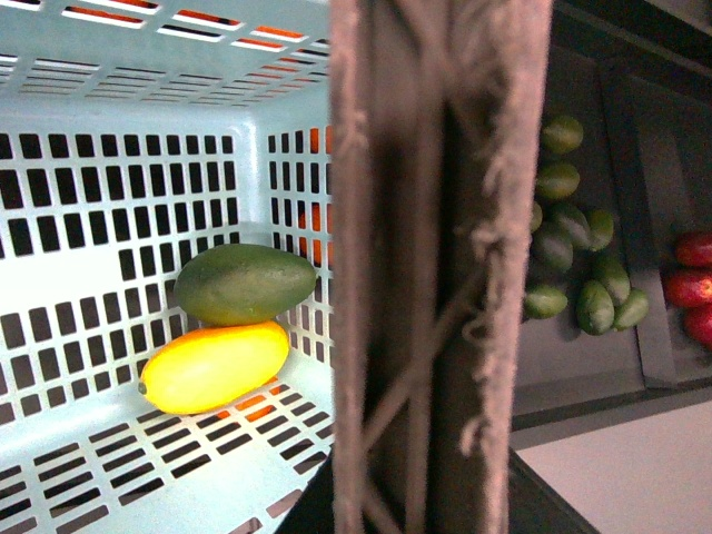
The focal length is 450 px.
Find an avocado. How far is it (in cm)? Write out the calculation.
Location: (246, 284)
Edges: (175, 284), (314, 284)
Apparent size = 314 - 175 = 139 px
True size ≈ 9.0 cm
Depth = focal length * true size / apparent size = 450 * 9.0 / 139 = 29.1 cm
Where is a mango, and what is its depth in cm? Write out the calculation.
Location: (217, 365)
Edges: (144, 396), (287, 334)
Apparent size = sqrt((287 - 144)^2 + (396 - 334)^2) = 156 px
True size ≈ 10.0 cm
Depth = focal length * true size / apparent size = 450 * 10.0 / 156 = 28.8 cm
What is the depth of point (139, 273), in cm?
29.2
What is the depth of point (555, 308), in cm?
60.4
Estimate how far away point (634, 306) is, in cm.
69.2
